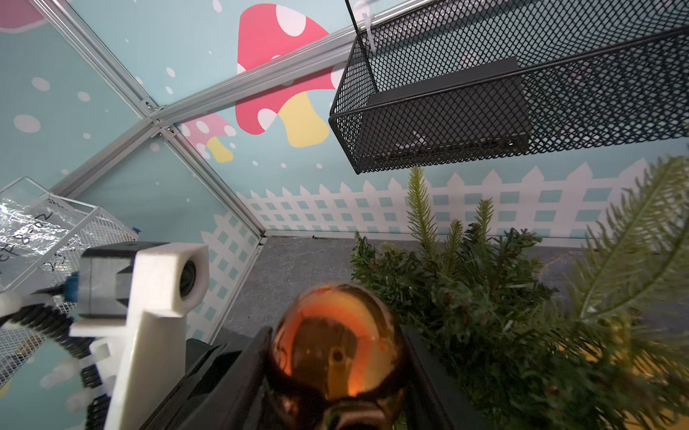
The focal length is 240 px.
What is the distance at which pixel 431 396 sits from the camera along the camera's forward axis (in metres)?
0.06

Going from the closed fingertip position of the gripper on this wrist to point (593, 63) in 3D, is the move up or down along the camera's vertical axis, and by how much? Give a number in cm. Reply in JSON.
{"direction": "up", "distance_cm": 13.6}

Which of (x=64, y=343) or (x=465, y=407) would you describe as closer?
(x=465, y=407)

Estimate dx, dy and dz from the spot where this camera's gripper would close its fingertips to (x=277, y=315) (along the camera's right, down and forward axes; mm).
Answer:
(-157, 194, 497)

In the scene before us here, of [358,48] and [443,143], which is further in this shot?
[358,48]

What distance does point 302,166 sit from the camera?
57.6 centimetres

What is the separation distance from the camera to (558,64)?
0.500 feet

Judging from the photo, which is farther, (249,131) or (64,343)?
(249,131)

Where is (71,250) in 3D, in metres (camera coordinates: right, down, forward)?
(-0.397, 0.058, 0.357)

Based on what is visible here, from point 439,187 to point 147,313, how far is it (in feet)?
1.60

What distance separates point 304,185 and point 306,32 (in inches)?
12.72

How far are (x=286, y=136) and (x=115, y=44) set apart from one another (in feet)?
1.23

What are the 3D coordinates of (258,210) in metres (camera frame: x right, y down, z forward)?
(-0.262, 0.004, 0.784)

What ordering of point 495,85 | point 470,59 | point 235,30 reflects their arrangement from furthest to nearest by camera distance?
point 235,30
point 470,59
point 495,85

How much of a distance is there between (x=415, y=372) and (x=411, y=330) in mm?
14

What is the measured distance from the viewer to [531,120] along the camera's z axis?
19.2 centimetres

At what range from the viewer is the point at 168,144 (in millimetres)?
605

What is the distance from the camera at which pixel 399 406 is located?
7.1 centimetres

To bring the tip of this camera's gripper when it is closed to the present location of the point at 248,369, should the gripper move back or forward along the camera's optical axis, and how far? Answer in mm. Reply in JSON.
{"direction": "back", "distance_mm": 23}

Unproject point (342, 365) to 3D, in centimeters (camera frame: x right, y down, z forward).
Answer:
(0.1, 4.2, 6.9)

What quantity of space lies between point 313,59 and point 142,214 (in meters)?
0.51

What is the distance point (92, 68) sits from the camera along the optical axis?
19.16 inches

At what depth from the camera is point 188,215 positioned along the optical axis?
0.65m

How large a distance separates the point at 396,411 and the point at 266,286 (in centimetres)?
65.1

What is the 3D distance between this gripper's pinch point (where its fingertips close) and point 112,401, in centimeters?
10.7

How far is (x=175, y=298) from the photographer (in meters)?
0.11

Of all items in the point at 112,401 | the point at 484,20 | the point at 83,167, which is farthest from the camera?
the point at 83,167
